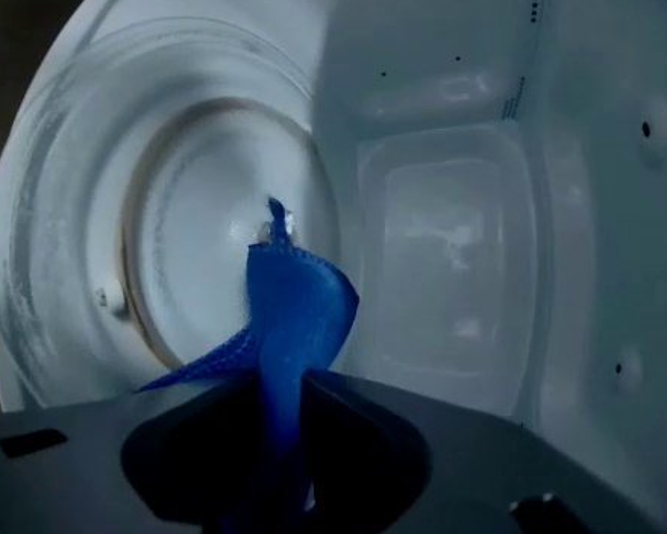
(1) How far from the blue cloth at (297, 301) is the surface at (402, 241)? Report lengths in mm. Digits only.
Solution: 180
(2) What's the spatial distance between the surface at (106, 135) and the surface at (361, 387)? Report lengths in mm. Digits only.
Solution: 129
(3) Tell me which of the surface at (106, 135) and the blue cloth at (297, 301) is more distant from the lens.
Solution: blue cloth at (297, 301)
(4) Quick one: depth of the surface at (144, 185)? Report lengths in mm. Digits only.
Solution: 61
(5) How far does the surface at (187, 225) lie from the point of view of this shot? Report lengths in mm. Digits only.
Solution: 79
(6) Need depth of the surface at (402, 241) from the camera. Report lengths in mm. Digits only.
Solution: 258
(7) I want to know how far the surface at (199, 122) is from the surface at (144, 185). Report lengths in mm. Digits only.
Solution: 41
